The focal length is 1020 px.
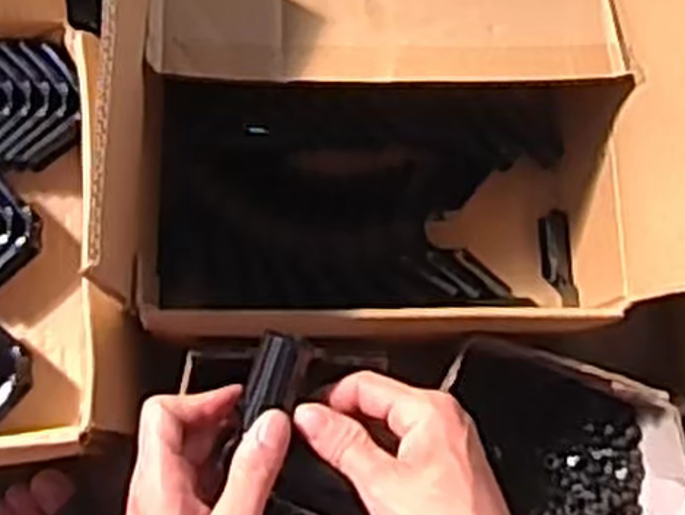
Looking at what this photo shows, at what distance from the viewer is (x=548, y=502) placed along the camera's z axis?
74.7 cm

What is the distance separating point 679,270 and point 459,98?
0.750 feet

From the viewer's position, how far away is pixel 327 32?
2.121ft

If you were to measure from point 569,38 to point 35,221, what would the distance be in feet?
1.233

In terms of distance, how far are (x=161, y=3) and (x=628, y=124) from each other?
1.026 ft

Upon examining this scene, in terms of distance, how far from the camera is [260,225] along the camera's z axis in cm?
75.8

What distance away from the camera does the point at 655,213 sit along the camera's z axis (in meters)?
0.634

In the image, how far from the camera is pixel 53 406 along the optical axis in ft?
2.209

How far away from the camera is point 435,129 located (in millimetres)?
765

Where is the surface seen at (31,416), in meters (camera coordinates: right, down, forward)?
(-0.204, 0.102, 0.670)

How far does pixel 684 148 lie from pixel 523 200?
17.8 centimetres

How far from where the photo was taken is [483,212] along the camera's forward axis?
0.773 m

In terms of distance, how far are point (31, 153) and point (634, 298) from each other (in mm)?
411

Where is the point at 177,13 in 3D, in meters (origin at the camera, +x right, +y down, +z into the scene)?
(-0.108, -0.158, 0.642)

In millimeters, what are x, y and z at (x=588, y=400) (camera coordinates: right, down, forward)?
(174, 99, 749)

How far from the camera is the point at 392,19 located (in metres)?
0.655

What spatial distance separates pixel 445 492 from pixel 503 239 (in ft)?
1.077

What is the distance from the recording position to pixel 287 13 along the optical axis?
0.652 m
